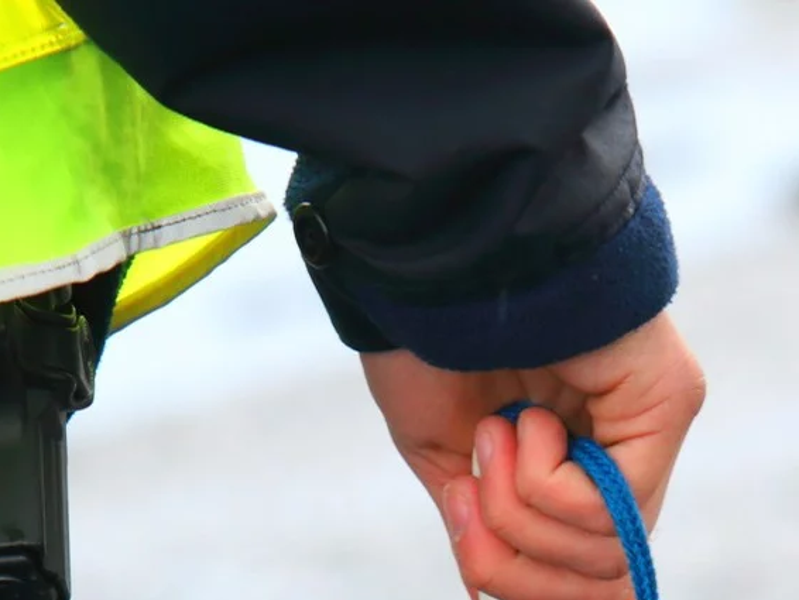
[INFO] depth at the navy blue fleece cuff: 116 centimeters
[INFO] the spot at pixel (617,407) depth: 121 centimeters
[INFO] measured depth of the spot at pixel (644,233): 117 centimeters
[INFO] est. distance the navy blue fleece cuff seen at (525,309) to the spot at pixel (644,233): 4 centimeters
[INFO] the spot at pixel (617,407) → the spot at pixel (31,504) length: 18 centimeters
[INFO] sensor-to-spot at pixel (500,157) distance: 112 centimeters
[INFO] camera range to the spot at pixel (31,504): 114 centimeters
